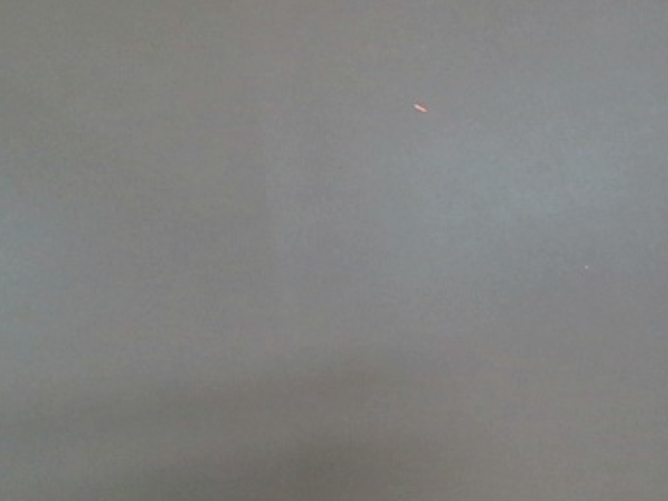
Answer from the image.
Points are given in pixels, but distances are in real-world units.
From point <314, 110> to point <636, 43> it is two hundred eighty-one millimetres.
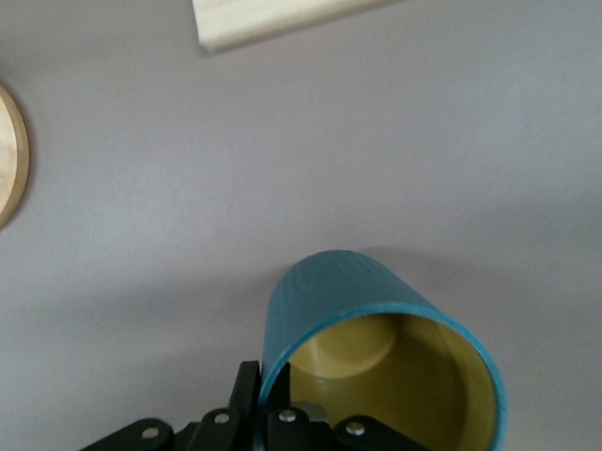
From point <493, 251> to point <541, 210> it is thirty-five millimetres.
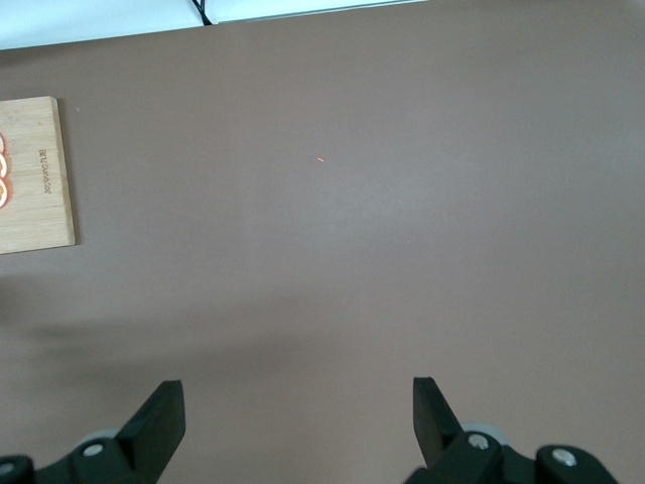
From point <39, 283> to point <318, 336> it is four hundred sixty-eight millimetres.
